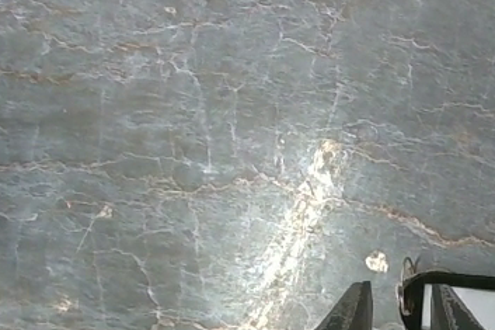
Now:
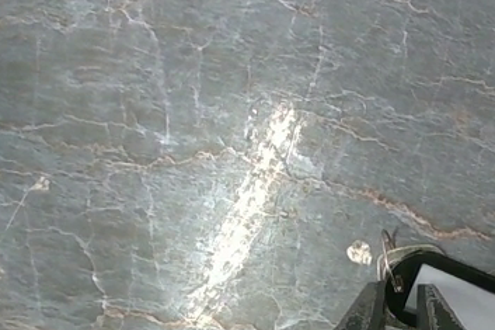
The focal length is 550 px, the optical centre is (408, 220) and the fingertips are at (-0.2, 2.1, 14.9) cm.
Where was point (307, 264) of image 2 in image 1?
[331, 273]
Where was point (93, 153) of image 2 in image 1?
[147, 184]
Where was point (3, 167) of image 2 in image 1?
[74, 199]
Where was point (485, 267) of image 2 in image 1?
[490, 272]
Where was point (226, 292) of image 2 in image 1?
[261, 301]
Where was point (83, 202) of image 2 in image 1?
[140, 226]
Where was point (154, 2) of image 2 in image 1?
[197, 53]
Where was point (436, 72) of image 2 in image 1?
[439, 99]
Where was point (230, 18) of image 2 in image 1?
[260, 63]
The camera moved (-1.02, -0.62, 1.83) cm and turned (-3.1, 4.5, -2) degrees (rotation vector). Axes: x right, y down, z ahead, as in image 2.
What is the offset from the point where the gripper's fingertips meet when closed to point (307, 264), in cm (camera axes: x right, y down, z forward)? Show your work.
Same point in image 1: (331, 273)
Lens distortion: small
Corrected for the turn = (331, 273) rotated by (3.1, -4.5, 2) degrees = (285, 240)
Parallax in y = 240 - 264 = -24 px
Pixels from centre = 240 - 220 = 20 px
Depth = (focal length · move down - pixels from centre · move ahead) / parallax = (550 · (-0.62) - 20 · 1.83) / (-24) = (-341 - 36.6) / (-24) = -377.6 / (-24) = 15.7 cm
Right of the camera = (x - centre x) · depth / focal length = (307 - 408) · 15.7 / 550 = -2.9 cm
Down from the camera = (y - centre y) · depth / focal length = (264 - 220) · 15.7 / 550 = 1.3 cm
Offset = (right, down, depth) - fingertips = (-2.9, 1.3, 15.7) - (-0.2, 2.1, 14.9) = (-2.7, -0.8, 0.8) cm
Between the fingers? maybe
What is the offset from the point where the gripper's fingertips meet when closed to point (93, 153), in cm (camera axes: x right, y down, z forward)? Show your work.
Same point in image 1: (147, 184)
Lens distortion: small
Corrected for the turn = (147, 184) rotated by (3.1, -4.5, 2) degrees = (92, 141)
Parallax in y = 141 - 153 = -12 px
Pixels from centre = 141 - 220 = -79 px
Depth = (focal length · move down - pixels from centre · move ahead) / parallax = (550 · (-0.62) - (-79) · 1.83) / (-12) = (-341 - (-144.57)) / (-12) = -196.43 / (-12) = 16.4 cm
Right of the camera = (x - centre x) · depth / focal length = (93 - 408) · 16.4 / 550 = -9.4 cm
Down from the camera = (y - centre y) · depth / focal length = (153 - 220) · 16.4 / 550 = -2.0 cm
Offset = (right, down, depth) - fingertips = (-9.4, -2.0, 16.4) - (-0.2, 2.1, 14.9) = (-9.2, -4.1, 1.5) cm
Between the fingers? no
